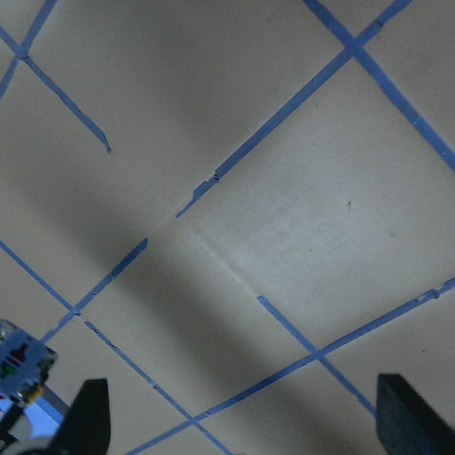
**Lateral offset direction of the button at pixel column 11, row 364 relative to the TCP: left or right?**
left

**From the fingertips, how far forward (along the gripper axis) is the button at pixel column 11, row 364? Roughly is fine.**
3 in

